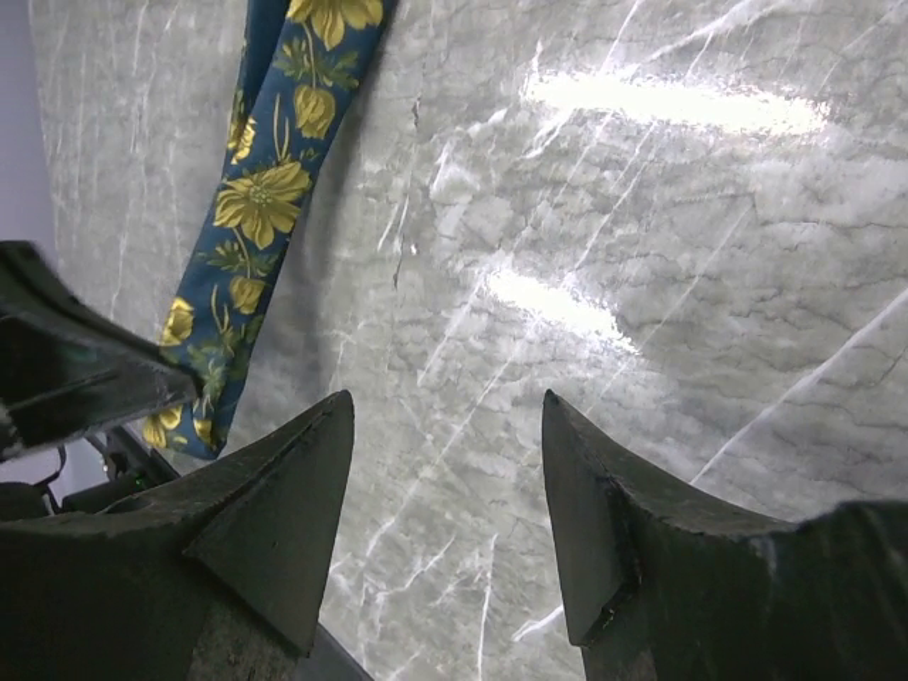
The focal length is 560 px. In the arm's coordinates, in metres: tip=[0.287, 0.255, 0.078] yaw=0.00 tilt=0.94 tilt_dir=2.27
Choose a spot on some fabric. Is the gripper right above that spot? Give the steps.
Fabric: at (307, 48)
Where the gripper would land: (574, 361)
Error right in the image ≈ -0.109 m
Error up in the image ≈ 0.116 m
Image right, in the arm's axes = (cos(yaw), sin(yaw)) = (cos(0.00), sin(0.00)) = (1.000, 0.000)
Image up, in the arm's axes = (-sin(yaw), cos(yaw)) = (0.000, 1.000)
Move = error right × image right + error up × image up = -0.109 × (1.000, 0.000) + 0.116 × (0.000, 1.000) = (-0.109, 0.116) m
Goal = tip + move = (0.287, 0.255) + (-0.109, 0.116) = (0.178, 0.371) m
Distance to move = √((-0.109)² + 0.116²) = 0.159 m
Lined up (within 0.02 m)? 0.159 ≥ 0.02, so no
